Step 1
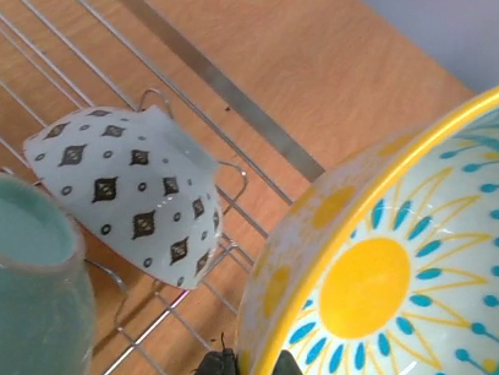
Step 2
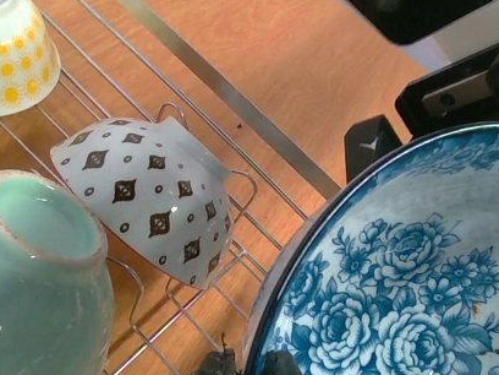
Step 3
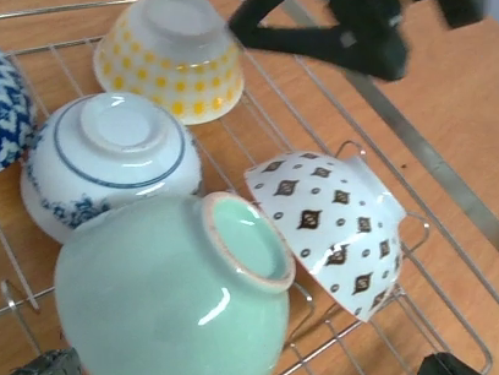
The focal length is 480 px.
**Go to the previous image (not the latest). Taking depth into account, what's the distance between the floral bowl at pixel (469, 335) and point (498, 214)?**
Roughly 39 millimeters.

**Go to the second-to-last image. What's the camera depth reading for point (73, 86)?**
The camera is 398 millimeters from point (73, 86).

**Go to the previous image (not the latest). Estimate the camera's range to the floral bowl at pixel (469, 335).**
Its depth is about 148 millimeters.

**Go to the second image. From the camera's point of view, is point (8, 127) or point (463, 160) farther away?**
Point (8, 127), it's more distant.

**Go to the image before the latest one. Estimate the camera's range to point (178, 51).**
313 millimeters, roughly.

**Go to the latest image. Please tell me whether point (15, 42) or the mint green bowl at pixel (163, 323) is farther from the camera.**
Point (15, 42) lies farther out.

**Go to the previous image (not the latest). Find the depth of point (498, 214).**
It's about 141 millimeters away.

